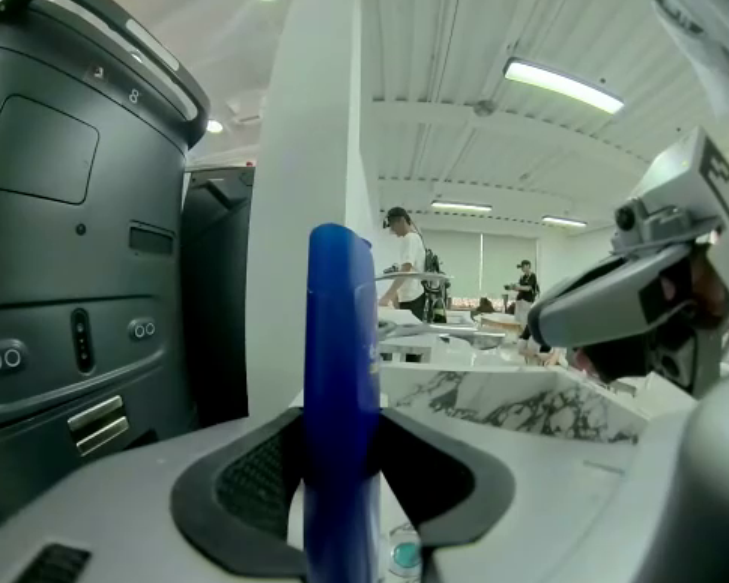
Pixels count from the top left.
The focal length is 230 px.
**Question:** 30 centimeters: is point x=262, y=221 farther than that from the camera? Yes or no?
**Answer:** yes

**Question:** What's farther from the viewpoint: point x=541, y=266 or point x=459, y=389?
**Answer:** point x=541, y=266

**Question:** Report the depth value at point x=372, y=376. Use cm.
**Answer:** ~8.5 centimeters

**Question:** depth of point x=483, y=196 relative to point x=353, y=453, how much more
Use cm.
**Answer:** ~396.2 centimeters

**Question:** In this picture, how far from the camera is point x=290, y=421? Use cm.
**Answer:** ~7.5 centimeters

